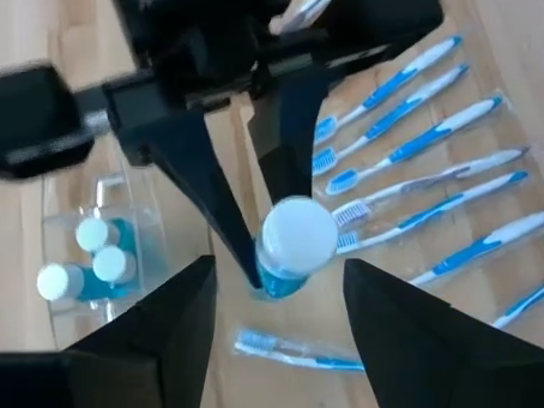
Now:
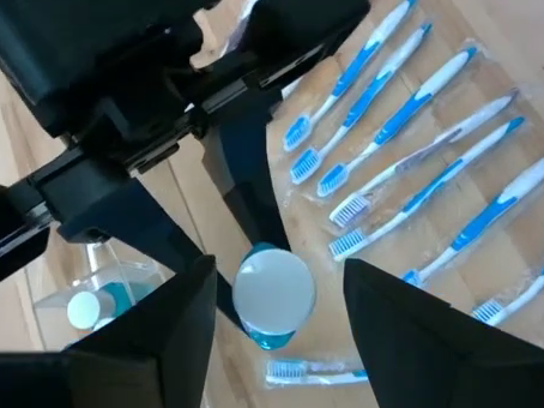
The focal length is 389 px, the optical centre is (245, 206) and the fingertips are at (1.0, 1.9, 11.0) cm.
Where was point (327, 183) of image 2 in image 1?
[337, 183]
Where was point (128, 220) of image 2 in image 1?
[179, 146]
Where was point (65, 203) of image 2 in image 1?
[128, 114]
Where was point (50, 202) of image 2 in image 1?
[115, 109]
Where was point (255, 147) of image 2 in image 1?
[308, 117]
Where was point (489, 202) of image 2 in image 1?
[476, 240]
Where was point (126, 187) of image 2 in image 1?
[185, 116]
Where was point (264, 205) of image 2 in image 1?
[299, 172]
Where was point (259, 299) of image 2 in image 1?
[288, 239]
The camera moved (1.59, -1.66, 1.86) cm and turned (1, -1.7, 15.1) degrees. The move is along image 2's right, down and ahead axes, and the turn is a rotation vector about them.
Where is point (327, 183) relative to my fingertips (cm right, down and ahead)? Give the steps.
Same point in image 1: (337, 183)
Lens distortion: small
With the camera's turn undone = (337, 183) rotated by (-1, 1.7, -15.1) degrees = (341, 165)
Disparity in y = 165 - 183 = -18 px
Pixels from centre = 165 - 206 = -41 px
Depth = (focal length * move down - pixels from centre * move ahead) / disparity = (389 * (-1.66) - (-41) * 1.86) / (-18) = (-645.74 - (-76.26)) / (-18) = -569.48 / (-18) = 31.6 cm
Right of the camera = (x - centre x) * depth / focal length = (327 - 245) * 31.6 / 389 = 6.7 cm
Down from the camera = (y - centre y) * depth / focal length = (183 - 206) * 31.6 / 389 = -1.9 cm
From the fingertips = (right, down, depth) - fingertips = (6.7, -1.9, 31.6) - (1.0, 1.9, 11.0) = (5.7, -3.8, 20.6) cm
Between the fingers? no
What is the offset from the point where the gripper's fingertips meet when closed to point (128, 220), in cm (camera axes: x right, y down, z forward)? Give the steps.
Same point in image 1: (179, 146)
Lens distortion: small
With the camera's turn undone = (179, 146) rotated by (-1, 1.7, -15.1) degrees = (178, 171)
Disparity in x = 178 - 128 = 50 px
Pixels from centre = 178 - 245 = -67 px
Depth = (focal length * move right - pixels from centre * move ahead) / disparity = (389 * 1.59 - (-67) * 1.86) / 50 = (618.51 - (-124.62)) / 50 = 743.13 / 50 = 14.9 cm
Right of the camera = (x - centre x) * depth / focal length = (128 - 245) * 14.9 / 389 = -4.5 cm
Down from the camera = (y - centre y) * depth / focal length = (220 - 206) * 14.9 / 389 = 0.5 cm
From the fingertips = (right, down, depth) - fingertips = (-4.5, 0.5, 14.9) - (1.0, 1.9, 11.0) = (-5.5, -1.4, 3.9) cm
Between the fingers? no
